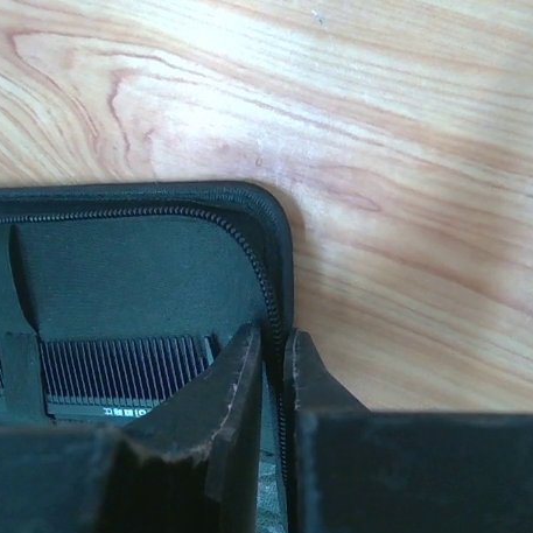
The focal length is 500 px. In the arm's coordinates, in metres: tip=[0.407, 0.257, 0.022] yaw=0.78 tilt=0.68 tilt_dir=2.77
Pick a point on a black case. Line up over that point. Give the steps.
Black case: at (103, 279)
Where the gripper would land: (275, 337)
Error right in the picture ≈ -0.062 m
Error up in the picture ≈ 0.012 m
Picture right, in the arm's axes = (cos(yaw), sin(yaw)) = (cos(0.78), sin(0.78)) = (0.711, 0.703)
Picture up, in the arm's axes = (-sin(yaw), cos(yaw)) = (-0.703, 0.711)
Move = error right × picture right + error up × picture up = -0.062 × (0.711, 0.703) + 0.012 × (-0.703, 0.711) = (-0.053, -0.035) m
Target = tip + move = (0.407, 0.257) + (-0.053, -0.035) = (0.354, 0.222) m
Distance to move = √((-0.053)² + (-0.035)²) = 0.064 m
Lined up to begin with (within 0.02 m)? 0.064 ≥ 0.02, so no
